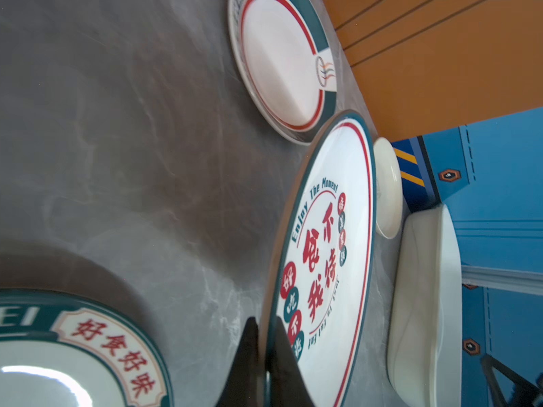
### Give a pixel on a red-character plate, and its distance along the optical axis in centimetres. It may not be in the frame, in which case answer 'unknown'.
331,246, 18 cm

